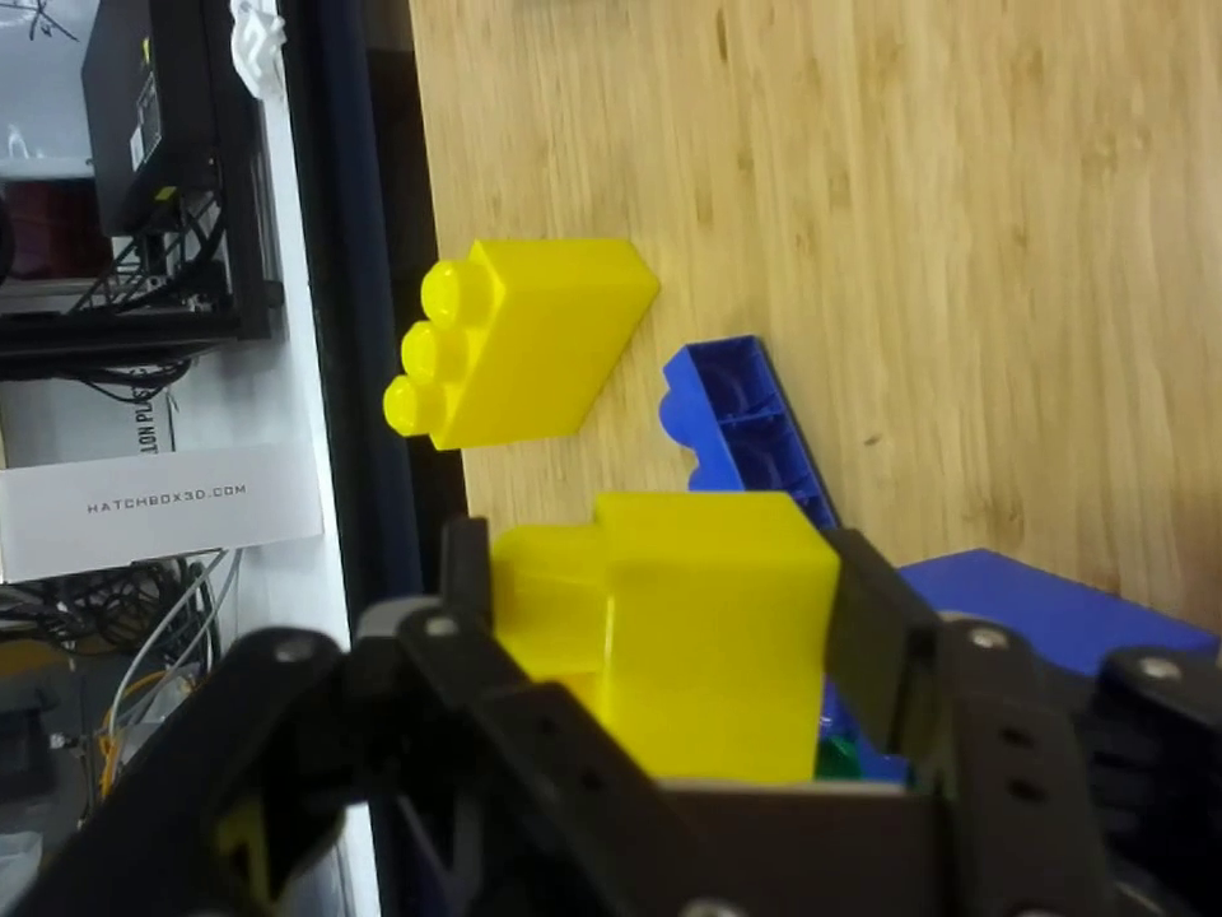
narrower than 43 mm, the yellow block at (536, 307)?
nope
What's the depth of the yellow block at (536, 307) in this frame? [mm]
382
